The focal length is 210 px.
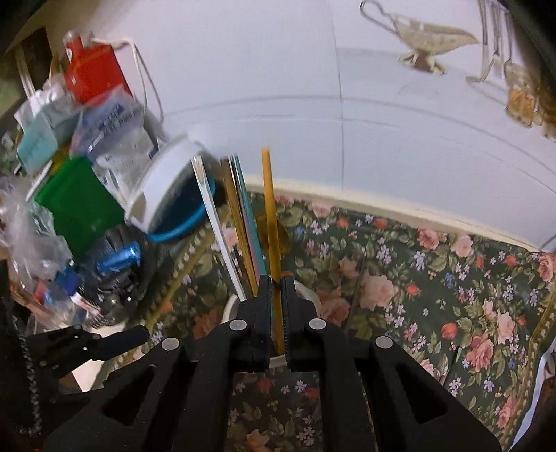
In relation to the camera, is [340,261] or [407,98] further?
[340,261]

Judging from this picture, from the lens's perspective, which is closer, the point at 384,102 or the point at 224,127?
the point at 384,102

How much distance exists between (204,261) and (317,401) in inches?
11.01

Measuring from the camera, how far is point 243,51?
0.206 metres

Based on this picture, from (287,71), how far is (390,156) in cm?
17.3

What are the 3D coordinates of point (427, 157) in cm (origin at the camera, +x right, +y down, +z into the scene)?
(20.3, -9.4, 21.3)

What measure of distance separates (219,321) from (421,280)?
0.989ft

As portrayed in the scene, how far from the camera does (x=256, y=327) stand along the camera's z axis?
0.080 m

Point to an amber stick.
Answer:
(269,209)

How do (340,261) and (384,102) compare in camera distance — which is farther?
(340,261)

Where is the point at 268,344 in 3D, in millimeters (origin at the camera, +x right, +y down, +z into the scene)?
(-1, 42, 72)

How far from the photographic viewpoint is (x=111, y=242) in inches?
13.88

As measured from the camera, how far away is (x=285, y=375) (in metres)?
0.222

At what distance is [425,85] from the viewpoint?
0.147 metres

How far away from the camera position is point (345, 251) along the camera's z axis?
1.028 ft

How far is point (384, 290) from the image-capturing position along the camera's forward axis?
0.852ft

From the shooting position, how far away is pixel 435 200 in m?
0.251

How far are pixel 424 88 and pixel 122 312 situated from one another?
0.540 metres
